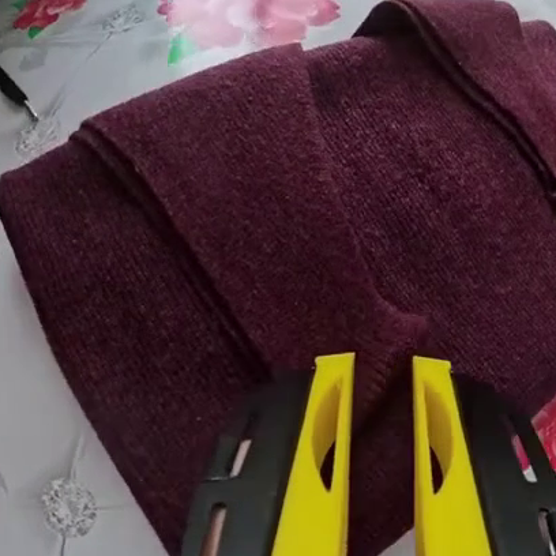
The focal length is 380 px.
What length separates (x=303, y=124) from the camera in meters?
0.193

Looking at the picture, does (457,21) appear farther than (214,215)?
Yes

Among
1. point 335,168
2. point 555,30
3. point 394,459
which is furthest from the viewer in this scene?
point 555,30

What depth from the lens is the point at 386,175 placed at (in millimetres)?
212

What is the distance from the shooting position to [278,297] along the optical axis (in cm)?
17.6

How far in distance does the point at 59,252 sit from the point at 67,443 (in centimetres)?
9.7

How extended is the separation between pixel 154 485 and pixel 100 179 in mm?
149

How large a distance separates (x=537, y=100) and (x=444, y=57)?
8.5 centimetres

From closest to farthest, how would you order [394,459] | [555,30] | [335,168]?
[394,459] < [335,168] < [555,30]

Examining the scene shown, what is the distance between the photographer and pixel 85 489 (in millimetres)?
177

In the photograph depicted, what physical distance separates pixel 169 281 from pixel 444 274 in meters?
0.141

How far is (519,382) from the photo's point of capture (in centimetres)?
16.9

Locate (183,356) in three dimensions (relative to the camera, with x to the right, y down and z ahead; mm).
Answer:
(-44, 34, 174)

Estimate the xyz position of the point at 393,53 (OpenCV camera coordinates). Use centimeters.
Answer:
(6.8, -15.7, 23.6)

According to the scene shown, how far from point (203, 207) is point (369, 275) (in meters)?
0.086

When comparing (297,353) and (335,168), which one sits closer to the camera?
(297,353)

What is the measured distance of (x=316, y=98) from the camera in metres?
0.223

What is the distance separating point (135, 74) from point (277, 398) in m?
0.259

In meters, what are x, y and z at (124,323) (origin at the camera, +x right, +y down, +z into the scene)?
(-0.072, 0.018, 0.177)

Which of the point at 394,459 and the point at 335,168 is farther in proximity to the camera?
the point at 335,168

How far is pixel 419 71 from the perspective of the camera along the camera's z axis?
236 millimetres

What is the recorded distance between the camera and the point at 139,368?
0.171 metres

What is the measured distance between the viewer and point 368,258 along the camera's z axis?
19.3 cm
